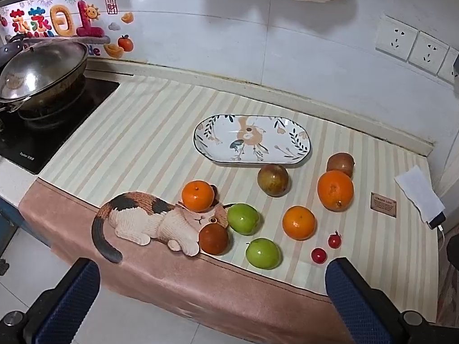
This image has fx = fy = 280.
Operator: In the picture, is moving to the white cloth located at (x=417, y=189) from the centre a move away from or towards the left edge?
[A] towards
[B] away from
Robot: B
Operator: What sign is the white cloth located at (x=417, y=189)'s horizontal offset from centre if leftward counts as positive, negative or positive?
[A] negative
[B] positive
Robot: A
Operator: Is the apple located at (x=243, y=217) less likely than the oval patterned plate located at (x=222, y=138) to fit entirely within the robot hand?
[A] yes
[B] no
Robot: B
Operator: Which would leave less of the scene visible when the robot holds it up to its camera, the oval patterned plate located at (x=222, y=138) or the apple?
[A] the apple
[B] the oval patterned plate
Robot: B
